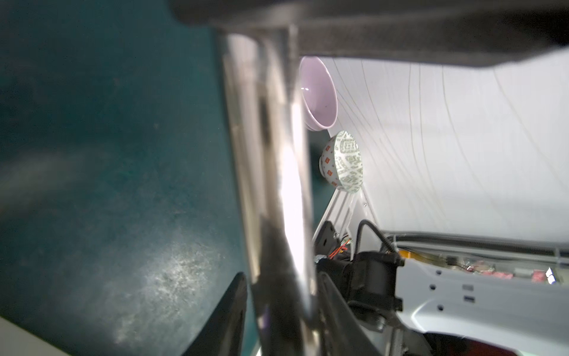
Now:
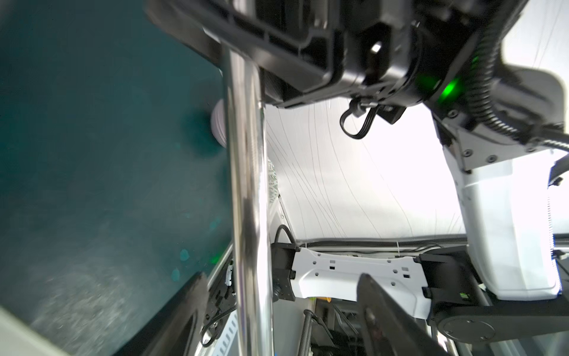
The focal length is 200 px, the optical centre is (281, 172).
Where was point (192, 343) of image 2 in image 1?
on the gripper
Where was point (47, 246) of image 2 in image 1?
[120, 261]
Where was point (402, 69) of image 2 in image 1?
moved
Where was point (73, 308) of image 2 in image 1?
[152, 327]
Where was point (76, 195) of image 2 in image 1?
[143, 200]
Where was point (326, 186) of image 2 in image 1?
[430, 167]
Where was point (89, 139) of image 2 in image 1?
[151, 132]
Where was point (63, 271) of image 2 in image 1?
[138, 287]
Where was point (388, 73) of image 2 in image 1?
moved
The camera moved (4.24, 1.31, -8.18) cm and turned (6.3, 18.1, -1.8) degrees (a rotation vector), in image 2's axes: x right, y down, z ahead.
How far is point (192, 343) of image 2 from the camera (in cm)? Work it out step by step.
Match in image 1: it moves with the camera, so can't triangulate
Estimated depth ≈ 8.1 cm
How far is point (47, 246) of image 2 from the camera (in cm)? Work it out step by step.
Match in image 1: (120, 261)
Lens distortion: small, but non-square pixels can throw off triangulation
Estimated depth ≈ 18.9 cm
